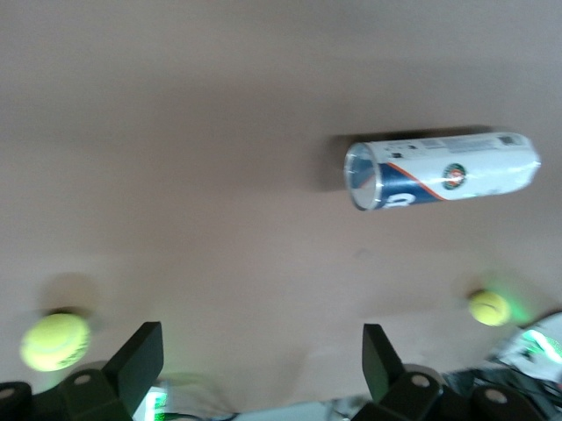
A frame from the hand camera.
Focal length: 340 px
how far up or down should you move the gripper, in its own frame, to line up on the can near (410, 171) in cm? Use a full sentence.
Seen from the wrist camera, the can sits off the gripper axis vertically, at 9.0 centimetres up.
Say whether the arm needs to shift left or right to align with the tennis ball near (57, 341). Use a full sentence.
To reach the tennis ball near (57, 341), the hand has to go left.
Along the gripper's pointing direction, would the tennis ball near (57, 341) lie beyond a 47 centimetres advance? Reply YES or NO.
NO
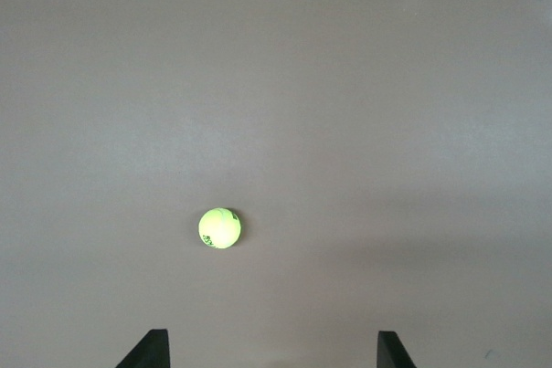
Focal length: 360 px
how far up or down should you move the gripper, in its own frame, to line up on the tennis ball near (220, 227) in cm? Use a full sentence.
Seen from the wrist camera, the tennis ball near (220, 227) sits off the gripper axis vertically, at 0.9 centimetres up.
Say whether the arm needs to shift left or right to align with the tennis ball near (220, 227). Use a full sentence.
To reach the tennis ball near (220, 227), the hand has to go left.
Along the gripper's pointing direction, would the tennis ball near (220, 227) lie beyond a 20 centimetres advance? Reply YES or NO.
YES
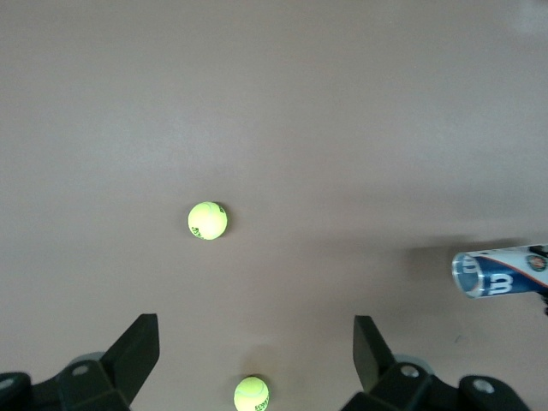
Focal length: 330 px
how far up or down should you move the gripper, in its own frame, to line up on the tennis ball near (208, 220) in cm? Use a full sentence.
Seen from the wrist camera, the tennis ball near (208, 220) sits off the gripper axis vertically, at 0.5 centimetres up.
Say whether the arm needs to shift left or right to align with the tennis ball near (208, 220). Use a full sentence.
To reach the tennis ball near (208, 220), the hand has to go left.
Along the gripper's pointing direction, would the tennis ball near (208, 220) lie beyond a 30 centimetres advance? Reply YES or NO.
YES
